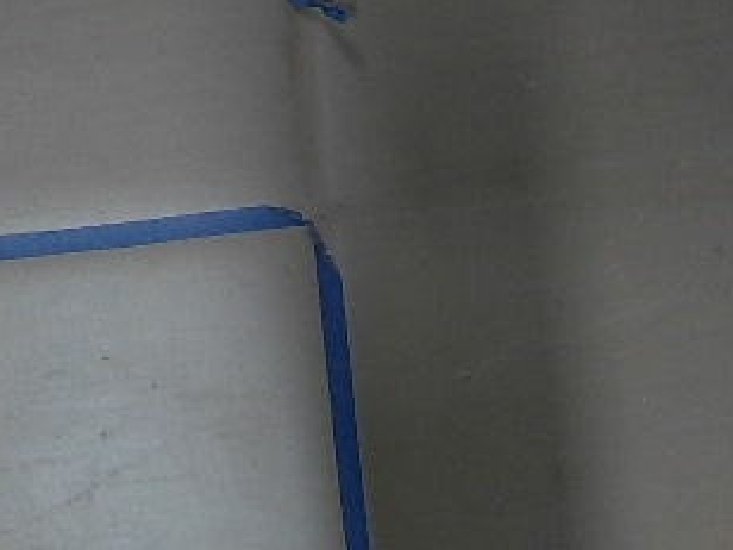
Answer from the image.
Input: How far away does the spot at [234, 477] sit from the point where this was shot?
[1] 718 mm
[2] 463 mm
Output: 2
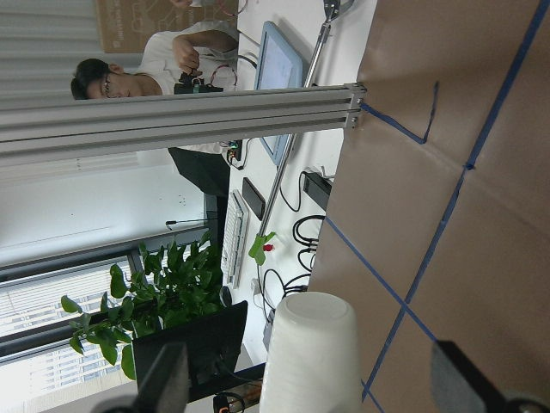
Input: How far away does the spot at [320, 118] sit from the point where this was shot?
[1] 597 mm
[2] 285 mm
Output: 1
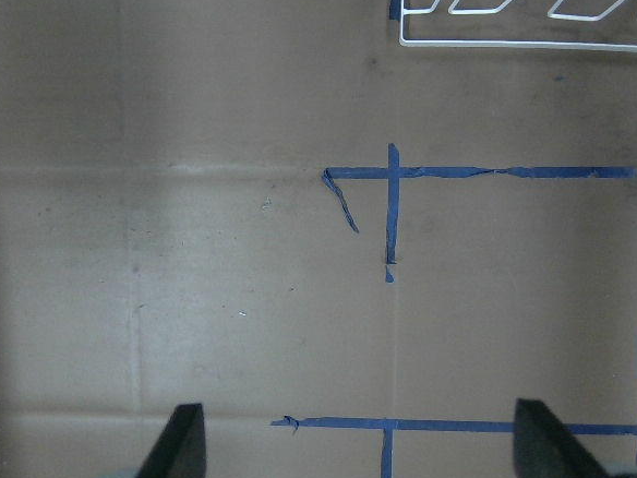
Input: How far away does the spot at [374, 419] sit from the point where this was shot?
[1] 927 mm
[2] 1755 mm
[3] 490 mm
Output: 3
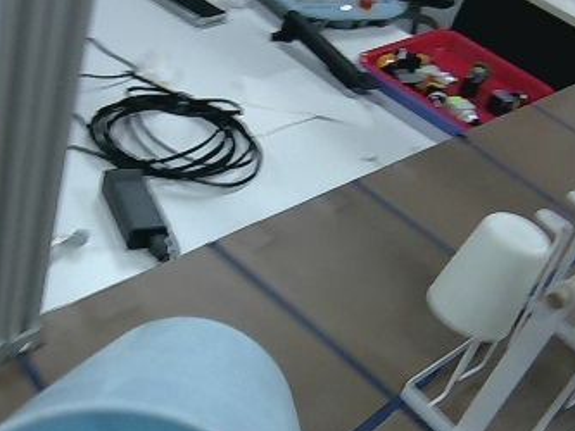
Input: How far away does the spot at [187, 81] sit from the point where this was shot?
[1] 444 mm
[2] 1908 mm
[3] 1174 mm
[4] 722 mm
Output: 3
